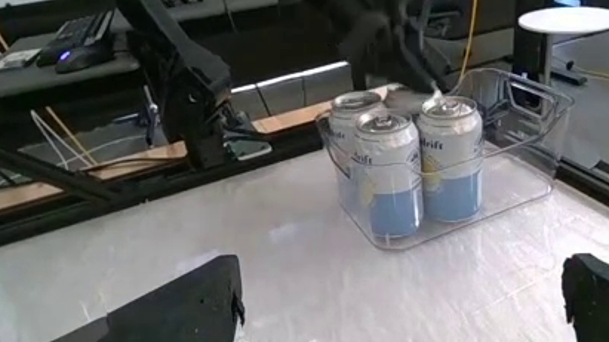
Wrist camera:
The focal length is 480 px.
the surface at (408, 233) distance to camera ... 0.496m
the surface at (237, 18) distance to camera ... 1.332m
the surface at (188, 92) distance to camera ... 0.635m
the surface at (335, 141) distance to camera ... 0.520m
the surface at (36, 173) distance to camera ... 0.616m
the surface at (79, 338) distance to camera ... 0.071m
